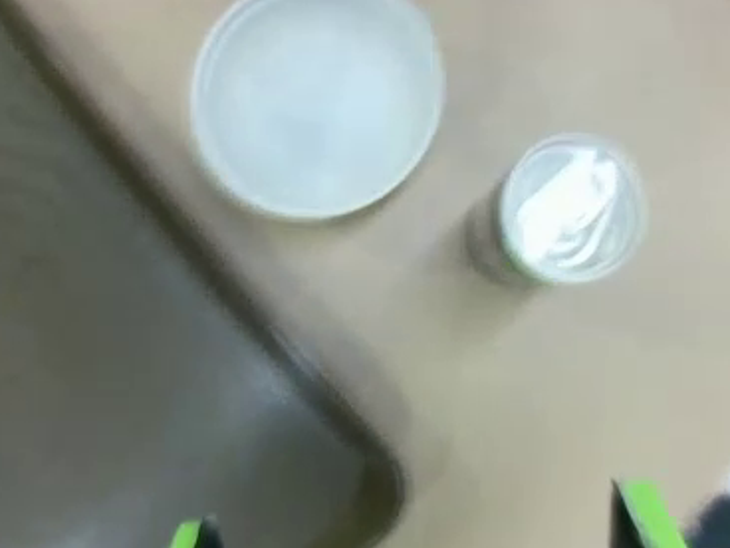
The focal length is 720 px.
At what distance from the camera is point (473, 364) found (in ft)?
1.13

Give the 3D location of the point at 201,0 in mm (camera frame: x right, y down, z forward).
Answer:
(-84, -140, 345)

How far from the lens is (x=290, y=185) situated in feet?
1.06

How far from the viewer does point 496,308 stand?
341 millimetres

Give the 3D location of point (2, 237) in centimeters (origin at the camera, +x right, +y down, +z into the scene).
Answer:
(-18.3, -1.7, 33.2)

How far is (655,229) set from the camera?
1.114 feet

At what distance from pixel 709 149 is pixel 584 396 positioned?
0.14m

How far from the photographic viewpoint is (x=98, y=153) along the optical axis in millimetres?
335

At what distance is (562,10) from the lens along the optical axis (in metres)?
0.34

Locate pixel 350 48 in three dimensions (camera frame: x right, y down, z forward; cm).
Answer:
(-0.7, -10.4, 32.2)

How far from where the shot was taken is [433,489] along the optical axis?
34.3 cm

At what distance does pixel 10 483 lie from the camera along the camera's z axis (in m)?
0.33

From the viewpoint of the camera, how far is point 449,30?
13.54 inches

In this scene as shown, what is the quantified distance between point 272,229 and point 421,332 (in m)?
0.09

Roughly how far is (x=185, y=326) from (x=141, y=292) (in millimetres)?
27

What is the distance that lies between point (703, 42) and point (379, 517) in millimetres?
290

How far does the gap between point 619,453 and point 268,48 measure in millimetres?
262

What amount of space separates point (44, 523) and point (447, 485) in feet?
0.68
